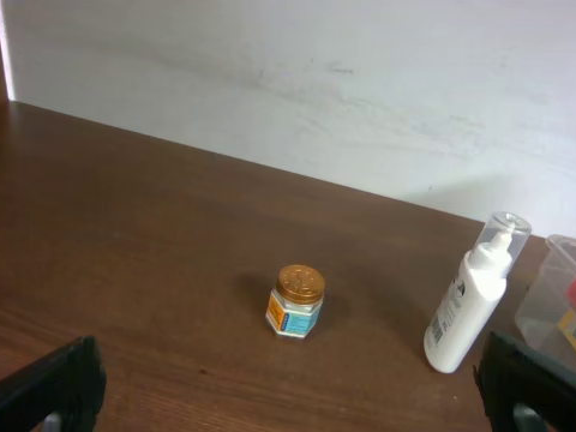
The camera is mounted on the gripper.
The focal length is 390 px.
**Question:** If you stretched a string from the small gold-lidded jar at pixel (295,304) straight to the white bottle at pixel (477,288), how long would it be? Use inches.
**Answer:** About 5.4 inches, straight-line.

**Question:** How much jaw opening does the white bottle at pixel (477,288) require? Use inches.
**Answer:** 1.4 inches

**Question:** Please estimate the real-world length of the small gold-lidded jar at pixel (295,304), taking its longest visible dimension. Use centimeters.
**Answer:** Estimated 6.0 centimeters.

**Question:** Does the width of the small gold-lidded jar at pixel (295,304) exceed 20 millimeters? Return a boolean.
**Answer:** true

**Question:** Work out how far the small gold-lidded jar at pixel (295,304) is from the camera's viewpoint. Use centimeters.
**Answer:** Roughly 31.2 centimeters.

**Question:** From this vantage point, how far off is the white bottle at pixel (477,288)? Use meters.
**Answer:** The white bottle at pixel (477,288) sits about 0.290 meters away.

